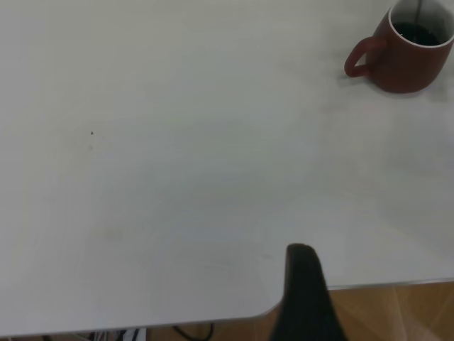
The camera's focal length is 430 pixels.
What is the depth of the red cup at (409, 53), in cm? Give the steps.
True size: about 9.9 cm
Endpoints: (378, 24), (436, 78)
Apparent size = sqrt((436 - 378)^2 + (78 - 24)^2) = 79 px
Distance = focal length * true size / apparent size = 430 * 9.9 / 79 = 53.9 cm
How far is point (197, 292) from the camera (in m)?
0.460
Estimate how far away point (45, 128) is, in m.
0.549
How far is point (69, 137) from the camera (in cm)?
54.3
